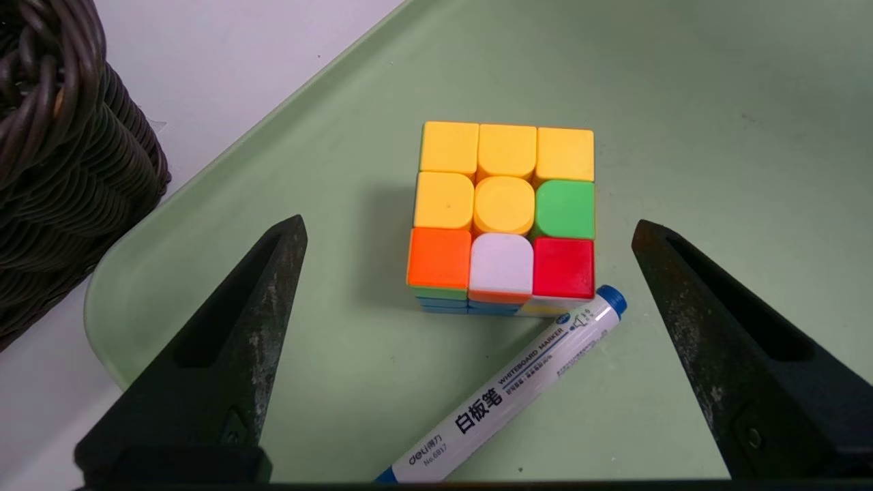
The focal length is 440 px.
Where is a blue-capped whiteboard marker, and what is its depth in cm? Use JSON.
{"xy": [507, 392], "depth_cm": 15.8}
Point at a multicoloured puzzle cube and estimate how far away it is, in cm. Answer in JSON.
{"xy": [502, 211], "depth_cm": 13.5}
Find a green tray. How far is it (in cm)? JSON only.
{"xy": [683, 102], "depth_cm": 20.3}
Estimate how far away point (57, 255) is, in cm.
16.3
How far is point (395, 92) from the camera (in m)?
0.213
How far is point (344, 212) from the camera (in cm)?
19.7
